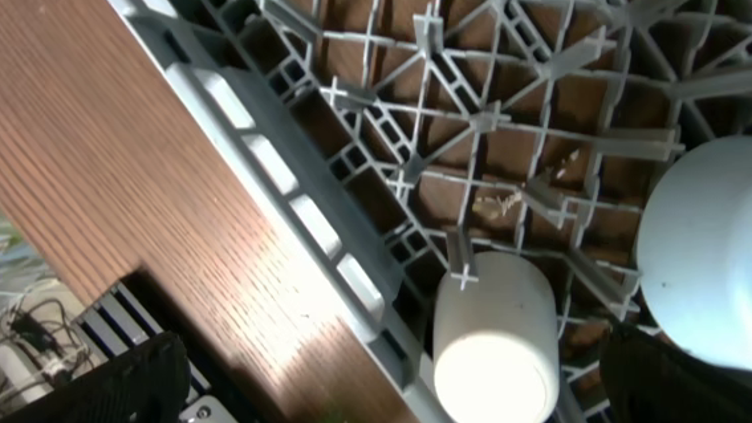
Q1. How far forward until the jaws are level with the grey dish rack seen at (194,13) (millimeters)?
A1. 211 millimeters more.

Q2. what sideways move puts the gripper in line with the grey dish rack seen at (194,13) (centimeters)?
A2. It comes to 11.7 centimeters left.

